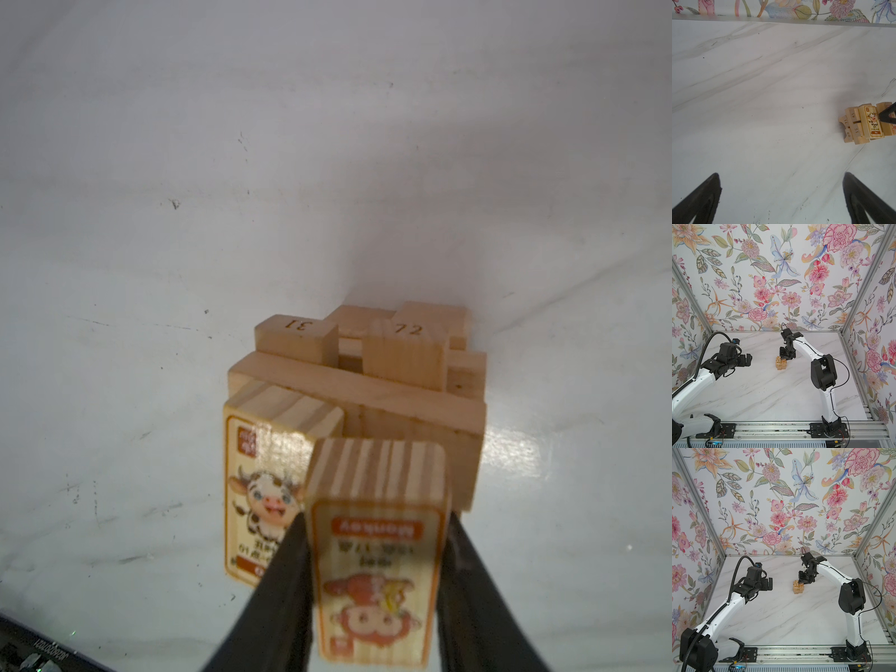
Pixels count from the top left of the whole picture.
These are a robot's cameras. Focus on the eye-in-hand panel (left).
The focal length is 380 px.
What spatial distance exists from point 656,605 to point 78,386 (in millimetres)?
349

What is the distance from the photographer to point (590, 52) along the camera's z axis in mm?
111

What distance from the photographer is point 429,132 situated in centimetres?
13.7

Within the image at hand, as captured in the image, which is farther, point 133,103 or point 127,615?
point 127,615

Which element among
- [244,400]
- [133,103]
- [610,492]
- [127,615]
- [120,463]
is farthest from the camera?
[127,615]

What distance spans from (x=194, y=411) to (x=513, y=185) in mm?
207

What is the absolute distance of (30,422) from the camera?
314mm

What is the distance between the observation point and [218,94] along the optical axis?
0.17 meters

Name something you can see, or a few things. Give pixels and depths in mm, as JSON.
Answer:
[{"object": "cow block", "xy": [263, 494], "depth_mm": 105}, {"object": "monkey block", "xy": [377, 581], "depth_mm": 83}]

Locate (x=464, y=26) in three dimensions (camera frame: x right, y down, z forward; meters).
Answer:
(0.045, -0.101, 0.122)

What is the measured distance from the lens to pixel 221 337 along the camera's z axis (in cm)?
21.1

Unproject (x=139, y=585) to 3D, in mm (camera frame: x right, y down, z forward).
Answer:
(-158, 190, 333)

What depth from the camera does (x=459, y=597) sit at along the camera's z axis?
0.07 m

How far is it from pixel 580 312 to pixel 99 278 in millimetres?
252

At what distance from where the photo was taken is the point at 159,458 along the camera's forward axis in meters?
0.27

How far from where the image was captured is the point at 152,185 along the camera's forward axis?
19.6cm

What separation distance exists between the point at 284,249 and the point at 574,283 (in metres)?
0.12

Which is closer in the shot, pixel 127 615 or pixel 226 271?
pixel 226 271
